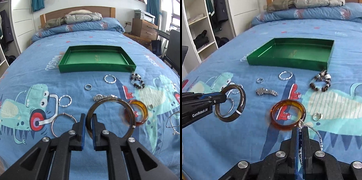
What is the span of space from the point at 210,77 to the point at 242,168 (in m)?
0.545

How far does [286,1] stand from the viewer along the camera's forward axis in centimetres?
125.2

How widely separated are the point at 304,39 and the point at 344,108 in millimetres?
397

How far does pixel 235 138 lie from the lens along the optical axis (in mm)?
253

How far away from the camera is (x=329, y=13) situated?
107.3 cm

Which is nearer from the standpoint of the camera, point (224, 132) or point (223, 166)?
point (223, 166)

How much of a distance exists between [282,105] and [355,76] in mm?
226

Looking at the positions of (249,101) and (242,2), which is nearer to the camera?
(249,101)

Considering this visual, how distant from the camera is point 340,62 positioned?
35.7cm

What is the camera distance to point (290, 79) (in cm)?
33.9

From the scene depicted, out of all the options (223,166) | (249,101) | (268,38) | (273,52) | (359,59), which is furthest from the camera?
(268,38)

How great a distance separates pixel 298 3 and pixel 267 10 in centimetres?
42.8

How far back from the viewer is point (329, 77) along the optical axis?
0.299 m

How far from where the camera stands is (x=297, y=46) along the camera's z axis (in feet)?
1.693

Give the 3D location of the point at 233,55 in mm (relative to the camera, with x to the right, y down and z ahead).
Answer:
(-223, -192, 643)

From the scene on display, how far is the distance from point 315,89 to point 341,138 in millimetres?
138

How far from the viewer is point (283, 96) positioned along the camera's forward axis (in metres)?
0.301

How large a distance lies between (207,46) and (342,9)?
1.677 m

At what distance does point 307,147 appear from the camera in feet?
0.264

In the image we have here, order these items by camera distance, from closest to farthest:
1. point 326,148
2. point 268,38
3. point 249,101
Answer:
point 326,148 → point 249,101 → point 268,38

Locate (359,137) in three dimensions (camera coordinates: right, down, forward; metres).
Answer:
(0.157, 0.088, 0.167)

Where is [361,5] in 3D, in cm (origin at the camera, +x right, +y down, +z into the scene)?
(104.2, -115.3, 95.2)

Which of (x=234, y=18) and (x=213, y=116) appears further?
(x=234, y=18)
